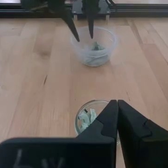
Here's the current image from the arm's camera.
How far does the spot at (35,93) lie from the point of view of this shot? Round it.
Estimated at 30 centimetres.
what depth is the spot at (135,27) at
Round it.
46 centimetres.
What is the range offset of the spot at (148,31) behind the spot at (97,124)? Round it.
The spot at (148,31) is 37 centimetres farther back.
What depth would a depth sensor at the camera report for the spot at (65,64)? Round it.
It's 35 centimetres away.
I'd like the distance from the camera to the spot at (7,44). Round it.
That's 41 centimetres.
Need depth of the spot at (52,90) from the camera. Round it.
30 centimetres or so.
